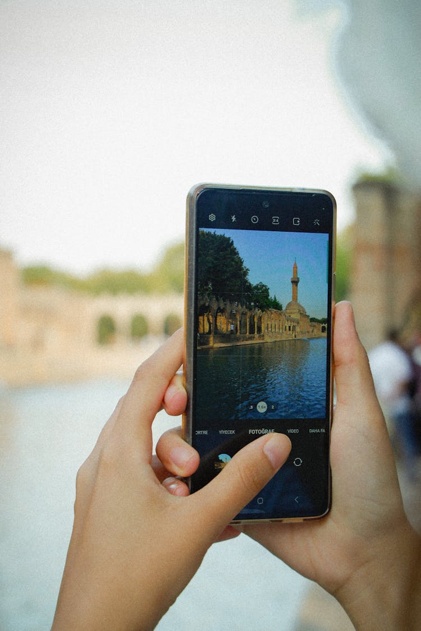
From the viewpoint of this photo, the smartphone is 36.2cm away.
The distance between the lens and the spot at pixel <233, 280> is 36.0cm.
Relative to the camera, the spot at pixel <337, 321> sits at a depth of 37.1cm.
In camera coordinates, the spot at pixel <189, 390> has a depth of 35.9cm.
The depth of the spot at pixel <207, 355> is 36.0cm.
